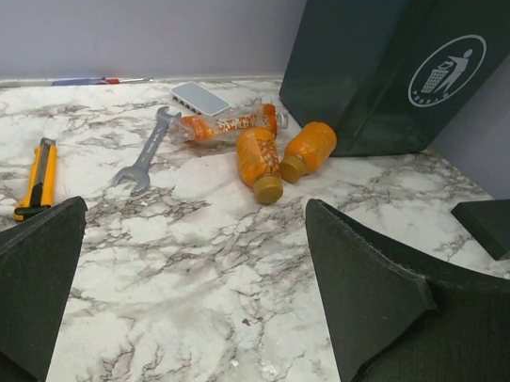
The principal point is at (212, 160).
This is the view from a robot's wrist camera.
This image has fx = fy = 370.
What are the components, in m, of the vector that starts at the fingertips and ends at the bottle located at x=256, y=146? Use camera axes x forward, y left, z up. (0.398, -0.072, 0.040)
